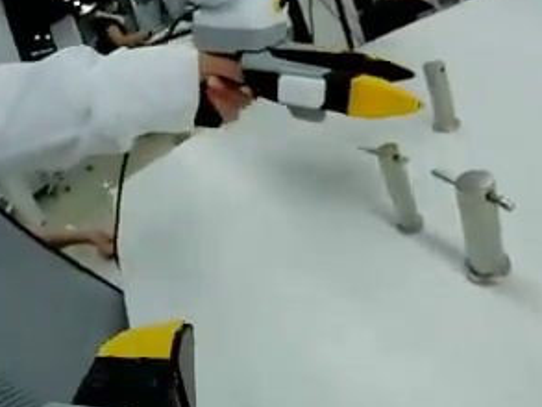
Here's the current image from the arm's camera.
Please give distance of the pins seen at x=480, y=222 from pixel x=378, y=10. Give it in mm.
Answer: 2372 mm
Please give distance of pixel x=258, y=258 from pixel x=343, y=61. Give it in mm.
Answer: 175 mm
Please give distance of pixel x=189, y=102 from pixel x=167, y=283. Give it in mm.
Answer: 147 mm
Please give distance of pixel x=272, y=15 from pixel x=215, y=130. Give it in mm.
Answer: 317 mm
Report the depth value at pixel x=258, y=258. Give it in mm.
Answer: 300 mm
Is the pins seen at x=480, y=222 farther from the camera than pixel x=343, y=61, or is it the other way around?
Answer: pixel x=343, y=61
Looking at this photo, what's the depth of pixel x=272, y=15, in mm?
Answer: 281 mm
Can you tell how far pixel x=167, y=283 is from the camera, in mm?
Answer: 323 mm
